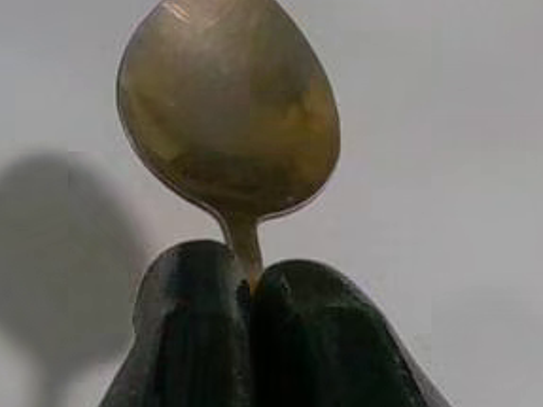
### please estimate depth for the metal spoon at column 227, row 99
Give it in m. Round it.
Roughly 0.13 meters

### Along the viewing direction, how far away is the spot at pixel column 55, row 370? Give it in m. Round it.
Roughly 0.12 meters

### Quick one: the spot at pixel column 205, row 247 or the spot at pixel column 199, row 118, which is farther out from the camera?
The spot at pixel column 199, row 118

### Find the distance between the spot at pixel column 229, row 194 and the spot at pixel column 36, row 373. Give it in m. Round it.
Roughly 0.04 meters

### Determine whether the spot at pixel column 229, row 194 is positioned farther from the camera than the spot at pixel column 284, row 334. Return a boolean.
True

